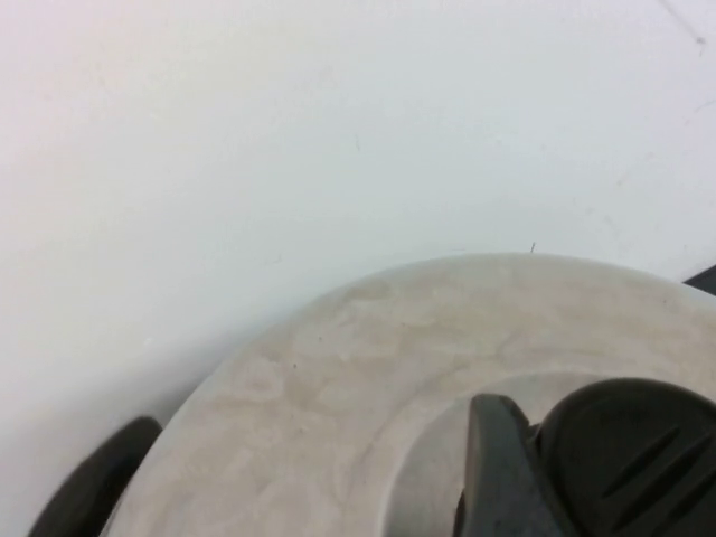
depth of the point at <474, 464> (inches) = 3.6
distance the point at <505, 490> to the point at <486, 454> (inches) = 0.3
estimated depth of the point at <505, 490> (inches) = 3.3
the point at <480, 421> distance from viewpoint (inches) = 4.0
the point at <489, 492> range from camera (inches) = 3.3
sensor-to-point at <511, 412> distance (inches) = 4.2
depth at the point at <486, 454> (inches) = 3.6
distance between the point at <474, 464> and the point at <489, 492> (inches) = 0.3
